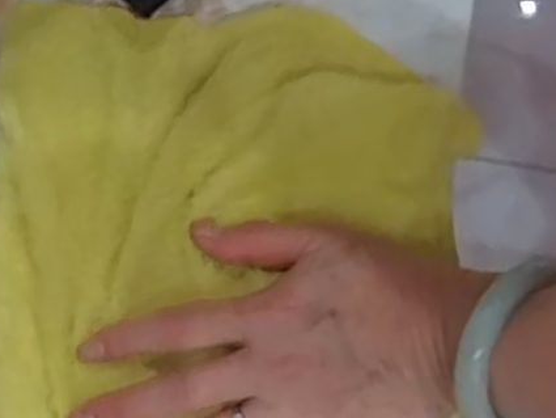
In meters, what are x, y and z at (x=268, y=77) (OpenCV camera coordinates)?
(-0.004, -0.061, 0.442)

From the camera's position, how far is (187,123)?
433 mm

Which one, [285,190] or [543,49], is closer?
[285,190]

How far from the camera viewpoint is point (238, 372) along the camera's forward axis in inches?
15.14

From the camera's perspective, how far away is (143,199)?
421 millimetres

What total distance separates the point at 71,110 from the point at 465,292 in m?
0.19

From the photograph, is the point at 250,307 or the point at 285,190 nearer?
the point at 250,307

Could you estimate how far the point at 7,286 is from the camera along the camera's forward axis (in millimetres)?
408

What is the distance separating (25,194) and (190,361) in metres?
0.11

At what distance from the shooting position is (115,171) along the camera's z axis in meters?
0.42

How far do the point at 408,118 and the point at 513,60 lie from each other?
0.39 meters

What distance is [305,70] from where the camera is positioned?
0.44m

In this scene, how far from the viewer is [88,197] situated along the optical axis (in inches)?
16.49

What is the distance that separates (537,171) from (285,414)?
45.7cm

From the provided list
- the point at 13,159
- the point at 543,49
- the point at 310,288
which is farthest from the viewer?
the point at 543,49

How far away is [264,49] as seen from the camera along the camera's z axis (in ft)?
1.47

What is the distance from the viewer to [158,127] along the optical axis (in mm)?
432

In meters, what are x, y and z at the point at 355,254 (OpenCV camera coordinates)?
(0.031, 0.019, 0.392)

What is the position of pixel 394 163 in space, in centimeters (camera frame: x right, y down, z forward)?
(5.1, -2.0, 42.6)

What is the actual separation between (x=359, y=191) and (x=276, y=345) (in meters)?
0.09

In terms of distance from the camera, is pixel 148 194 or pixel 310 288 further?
pixel 148 194

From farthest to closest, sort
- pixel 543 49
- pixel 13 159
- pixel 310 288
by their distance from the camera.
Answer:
pixel 543 49
pixel 13 159
pixel 310 288

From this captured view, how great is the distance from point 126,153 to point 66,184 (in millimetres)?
31
